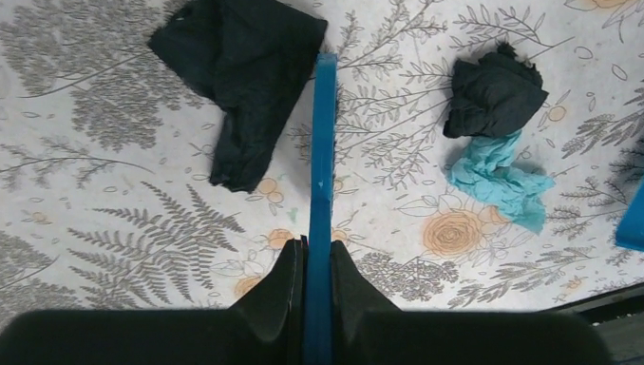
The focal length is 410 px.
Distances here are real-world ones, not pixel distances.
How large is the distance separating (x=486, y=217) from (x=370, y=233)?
77mm

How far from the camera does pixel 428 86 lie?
22.0cm

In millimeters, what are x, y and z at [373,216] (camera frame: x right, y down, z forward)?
(34, 22, 268)

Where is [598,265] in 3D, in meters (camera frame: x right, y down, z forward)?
(0.201, 0.060, 0.291)

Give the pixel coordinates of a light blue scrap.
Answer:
(501, 178)

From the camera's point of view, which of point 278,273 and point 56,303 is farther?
point 56,303

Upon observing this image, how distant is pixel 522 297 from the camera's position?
1.014ft

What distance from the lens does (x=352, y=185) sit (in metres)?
0.26

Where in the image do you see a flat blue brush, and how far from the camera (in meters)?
[324, 140], 0.152 meters

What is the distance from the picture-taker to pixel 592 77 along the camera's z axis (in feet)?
0.71

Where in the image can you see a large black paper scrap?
(239, 83)

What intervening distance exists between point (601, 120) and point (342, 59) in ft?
0.50

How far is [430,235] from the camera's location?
276mm

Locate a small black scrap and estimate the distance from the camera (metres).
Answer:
(494,97), 0.202 metres

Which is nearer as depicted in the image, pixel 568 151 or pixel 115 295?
pixel 568 151

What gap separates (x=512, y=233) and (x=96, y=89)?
0.890 ft

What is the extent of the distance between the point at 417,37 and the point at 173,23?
0.396 ft

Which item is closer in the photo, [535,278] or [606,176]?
[606,176]

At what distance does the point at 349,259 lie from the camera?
0.384 ft

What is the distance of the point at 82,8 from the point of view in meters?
0.20

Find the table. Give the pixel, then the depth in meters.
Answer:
[64,197], 0.263 meters

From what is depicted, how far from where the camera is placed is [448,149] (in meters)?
0.24
